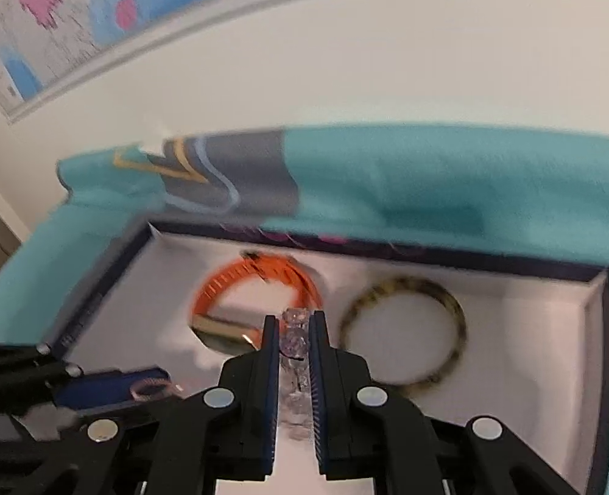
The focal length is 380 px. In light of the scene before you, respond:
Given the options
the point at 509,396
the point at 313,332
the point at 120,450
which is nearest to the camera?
the point at 120,450

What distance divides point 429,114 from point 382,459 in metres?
0.20

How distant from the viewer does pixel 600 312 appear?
0.406 feet

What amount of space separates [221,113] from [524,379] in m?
0.28

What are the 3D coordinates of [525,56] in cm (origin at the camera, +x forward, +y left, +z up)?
(15.5, -11.9, 10.0)

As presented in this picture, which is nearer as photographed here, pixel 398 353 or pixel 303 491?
pixel 303 491

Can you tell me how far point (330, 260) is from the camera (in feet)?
0.66

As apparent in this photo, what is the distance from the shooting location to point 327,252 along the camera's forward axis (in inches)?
7.87

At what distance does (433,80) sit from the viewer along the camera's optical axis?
0.634 feet

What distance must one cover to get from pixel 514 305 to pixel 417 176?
4.00 inches

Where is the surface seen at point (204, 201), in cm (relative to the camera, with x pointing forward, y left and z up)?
(34.8, 9.6, 4.4)

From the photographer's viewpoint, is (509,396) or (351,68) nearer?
(509,396)

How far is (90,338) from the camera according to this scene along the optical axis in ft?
0.74

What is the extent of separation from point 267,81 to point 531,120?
0.18 metres

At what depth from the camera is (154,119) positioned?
0.33m

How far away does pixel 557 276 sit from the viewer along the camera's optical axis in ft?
0.46

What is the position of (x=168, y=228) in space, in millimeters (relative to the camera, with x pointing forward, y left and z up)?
(263, 100, 14)

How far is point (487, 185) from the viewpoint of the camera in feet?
0.66

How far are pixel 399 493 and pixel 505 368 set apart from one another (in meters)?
0.12

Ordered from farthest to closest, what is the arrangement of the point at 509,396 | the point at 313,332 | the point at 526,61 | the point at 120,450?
the point at 526,61
the point at 509,396
the point at 313,332
the point at 120,450

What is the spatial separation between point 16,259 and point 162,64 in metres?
0.35

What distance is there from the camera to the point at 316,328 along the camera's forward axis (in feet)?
0.36

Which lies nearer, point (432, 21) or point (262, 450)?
point (262, 450)
